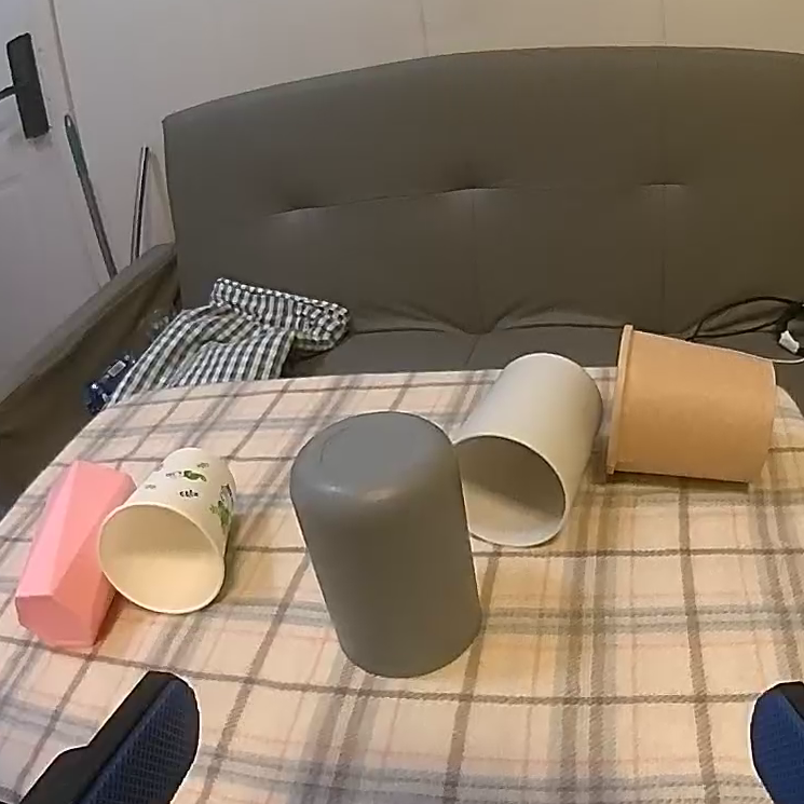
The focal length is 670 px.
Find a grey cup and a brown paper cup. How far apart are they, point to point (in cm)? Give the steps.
Grey cup: at (387, 542), depth ≈ 24.6 cm
Brown paper cup: at (690, 407), depth ≈ 33.7 cm
Gap across the image ≈ 15.8 cm
Depth gap = 33.7 − 24.6 = 9.1 cm
Straight-line distance = √(gap across the image² + depth gap²) = √(15.8² + 9.1²) = 18.2 cm
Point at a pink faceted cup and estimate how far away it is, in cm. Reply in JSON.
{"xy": [66, 553], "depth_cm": 30.5}
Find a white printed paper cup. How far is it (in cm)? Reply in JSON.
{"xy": [172, 531], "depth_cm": 32.9}
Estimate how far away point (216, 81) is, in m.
1.01
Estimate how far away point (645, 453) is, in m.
0.35
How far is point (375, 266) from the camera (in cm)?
104.6
